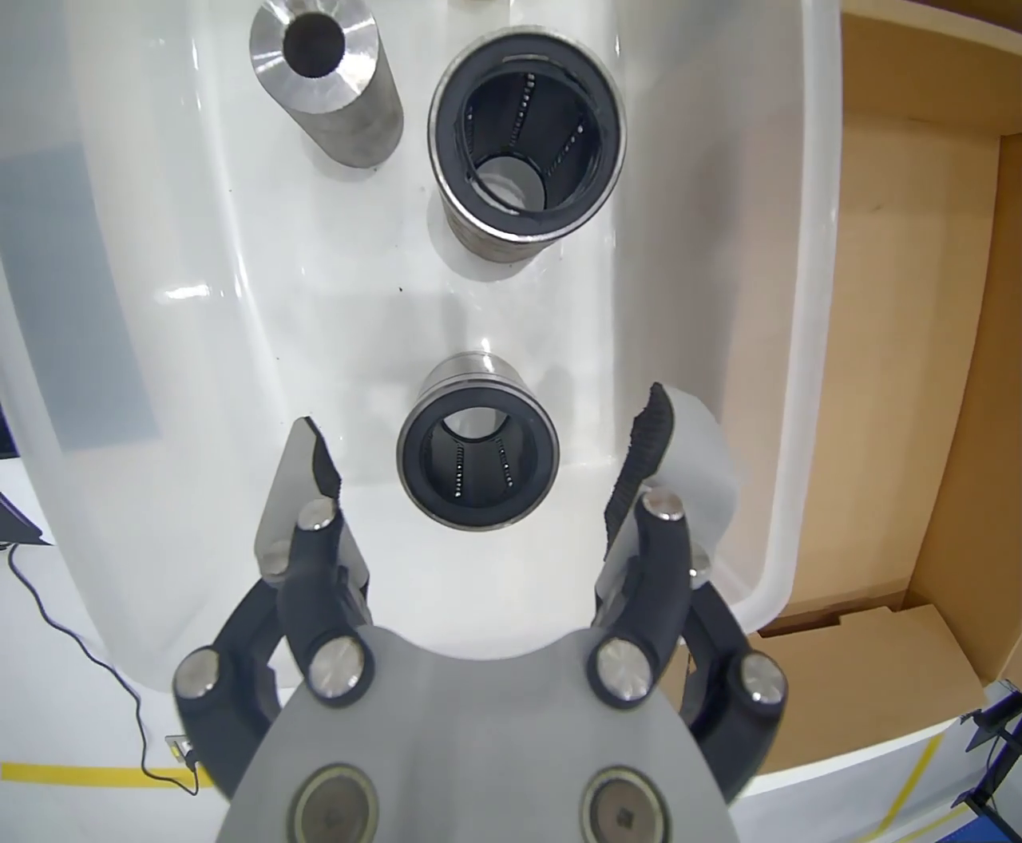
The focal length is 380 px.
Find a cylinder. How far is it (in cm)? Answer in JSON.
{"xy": [527, 112], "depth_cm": 11.5}
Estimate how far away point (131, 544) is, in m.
0.107
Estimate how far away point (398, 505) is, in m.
0.199
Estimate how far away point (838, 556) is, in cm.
22.6
